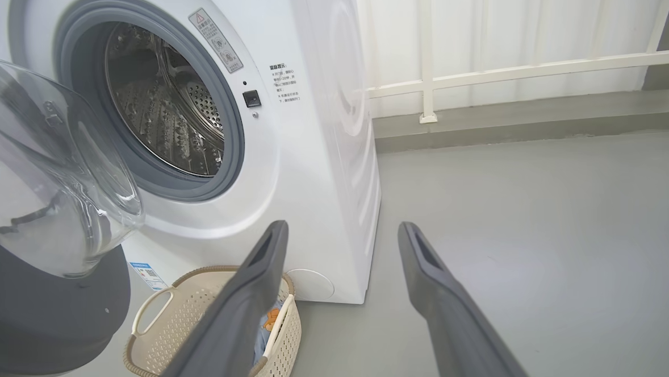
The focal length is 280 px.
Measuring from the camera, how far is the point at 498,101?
1.303m

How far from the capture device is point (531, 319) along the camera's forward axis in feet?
1.704

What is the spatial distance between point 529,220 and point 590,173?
1.069 ft

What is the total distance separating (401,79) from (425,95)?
0.134 m

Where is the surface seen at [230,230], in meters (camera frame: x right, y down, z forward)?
(-0.209, 0.083, 0.556)

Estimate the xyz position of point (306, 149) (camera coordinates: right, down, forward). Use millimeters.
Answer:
(-42, -56, 413)

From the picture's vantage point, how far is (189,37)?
15.14 inches

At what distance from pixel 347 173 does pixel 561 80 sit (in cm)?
124.6

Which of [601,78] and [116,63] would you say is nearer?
[116,63]

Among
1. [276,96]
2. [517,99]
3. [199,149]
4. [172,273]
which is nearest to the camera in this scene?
[276,96]

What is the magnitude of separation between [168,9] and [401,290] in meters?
0.659

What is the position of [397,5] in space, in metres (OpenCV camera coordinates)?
(0.249, -0.722, 1.136)

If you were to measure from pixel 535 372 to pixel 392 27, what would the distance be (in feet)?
4.025

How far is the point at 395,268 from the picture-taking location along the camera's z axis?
0.698 meters

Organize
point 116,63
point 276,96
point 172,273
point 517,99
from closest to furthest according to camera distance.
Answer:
point 276,96 → point 116,63 → point 172,273 → point 517,99

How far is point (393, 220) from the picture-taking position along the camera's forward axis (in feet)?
2.802

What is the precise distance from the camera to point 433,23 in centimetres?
114.5

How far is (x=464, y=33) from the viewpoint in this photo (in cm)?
113.9

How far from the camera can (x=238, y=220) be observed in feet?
1.795

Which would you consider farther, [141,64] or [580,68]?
[580,68]

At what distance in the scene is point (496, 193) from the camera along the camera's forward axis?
0.866 m

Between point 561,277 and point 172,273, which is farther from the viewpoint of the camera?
point 172,273

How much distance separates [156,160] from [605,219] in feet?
3.590
